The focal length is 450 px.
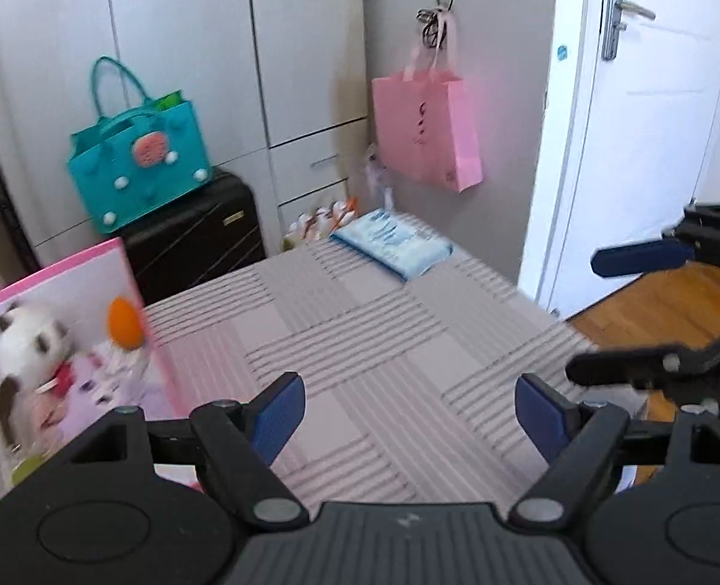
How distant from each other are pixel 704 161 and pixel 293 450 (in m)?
1.657

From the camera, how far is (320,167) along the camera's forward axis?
132.8 centimetres

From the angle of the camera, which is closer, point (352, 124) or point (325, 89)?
point (325, 89)

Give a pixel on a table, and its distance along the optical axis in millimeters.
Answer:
(379, 327), 436 millimeters

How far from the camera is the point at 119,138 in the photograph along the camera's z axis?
2.502 ft

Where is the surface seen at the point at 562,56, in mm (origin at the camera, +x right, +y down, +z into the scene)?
(383, -459, 713)

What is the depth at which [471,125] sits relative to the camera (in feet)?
3.071

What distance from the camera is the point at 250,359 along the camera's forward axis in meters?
0.412

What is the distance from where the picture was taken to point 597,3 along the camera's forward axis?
0.659 meters

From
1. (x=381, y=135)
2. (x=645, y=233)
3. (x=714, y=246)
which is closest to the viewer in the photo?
(x=714, y=246)

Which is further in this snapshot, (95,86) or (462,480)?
(95,86)

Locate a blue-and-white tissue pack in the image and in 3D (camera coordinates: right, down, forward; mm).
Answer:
[391, 243], at (37, -58, 520)

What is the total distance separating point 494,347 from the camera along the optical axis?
1.327 ft

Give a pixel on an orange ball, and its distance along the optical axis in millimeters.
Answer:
(125, 322), 371 millimeters

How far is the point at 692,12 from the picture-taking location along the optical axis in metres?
0.778

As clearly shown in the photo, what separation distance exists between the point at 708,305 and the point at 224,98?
1.725 meters

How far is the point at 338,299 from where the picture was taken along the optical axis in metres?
0.472

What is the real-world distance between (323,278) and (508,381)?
232 millimetres

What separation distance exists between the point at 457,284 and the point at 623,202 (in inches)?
35.35

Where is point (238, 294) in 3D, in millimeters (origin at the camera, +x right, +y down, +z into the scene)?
(-136, 3, 486)
